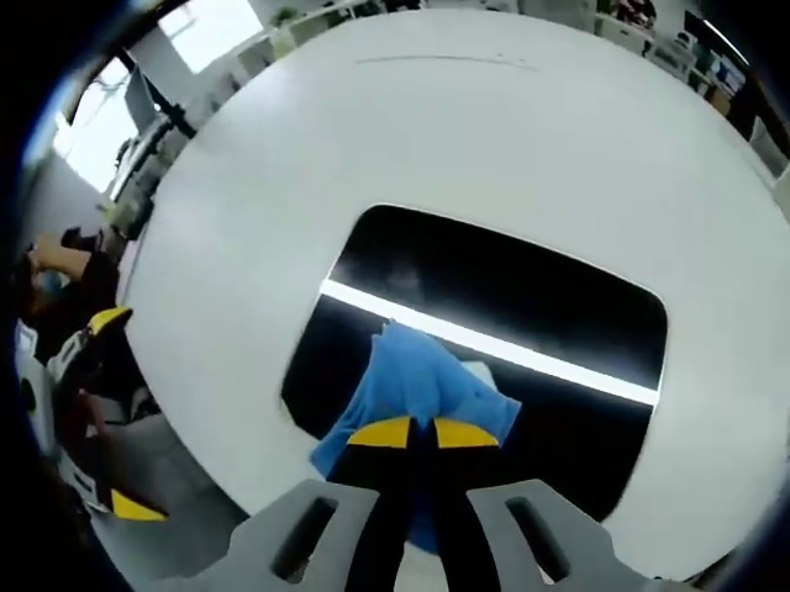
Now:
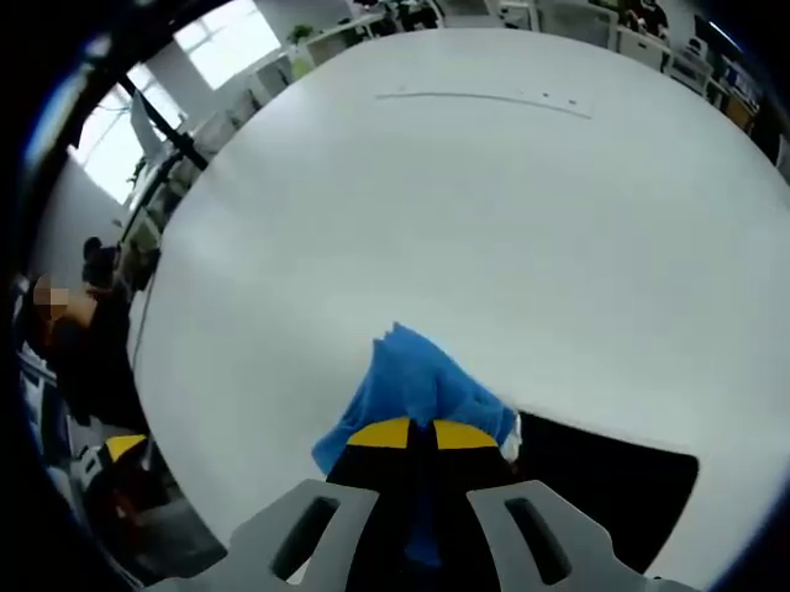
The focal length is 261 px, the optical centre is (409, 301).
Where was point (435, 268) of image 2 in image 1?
[398, 149]
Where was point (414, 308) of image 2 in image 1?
[381, 173]
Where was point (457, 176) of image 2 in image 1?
[418, 102]
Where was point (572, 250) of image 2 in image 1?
[505, 137]
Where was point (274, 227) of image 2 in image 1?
[271, 149]
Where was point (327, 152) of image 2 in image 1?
[316, 98]
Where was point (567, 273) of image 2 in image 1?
[501, 148]
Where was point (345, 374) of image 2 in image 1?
[324, 222]
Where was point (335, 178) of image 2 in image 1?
[323, 112]
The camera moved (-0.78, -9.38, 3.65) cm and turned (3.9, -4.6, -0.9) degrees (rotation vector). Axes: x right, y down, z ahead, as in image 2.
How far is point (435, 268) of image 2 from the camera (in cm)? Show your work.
In image 1: (398, 149)
Lens distortion: too large to triangulate
Depth ≈ 16.6 cm
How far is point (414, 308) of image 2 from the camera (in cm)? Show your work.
In image 1: (381, 173)
Lens distortion: too large to triangulate
Depth ≈ 16.0 cm
